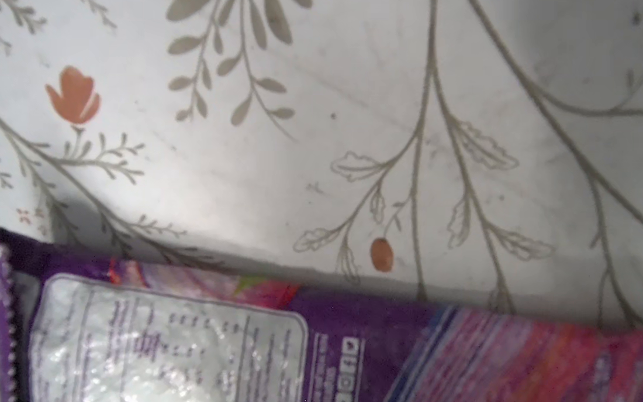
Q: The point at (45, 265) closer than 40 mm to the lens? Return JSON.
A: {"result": false}
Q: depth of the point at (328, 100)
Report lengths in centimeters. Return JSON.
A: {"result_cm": 9.2}
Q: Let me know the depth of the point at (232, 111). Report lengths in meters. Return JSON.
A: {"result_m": 0.095}
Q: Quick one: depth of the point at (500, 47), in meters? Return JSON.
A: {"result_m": 0.087}
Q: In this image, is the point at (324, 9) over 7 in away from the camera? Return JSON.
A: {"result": false}
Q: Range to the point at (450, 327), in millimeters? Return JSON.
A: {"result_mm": 84}
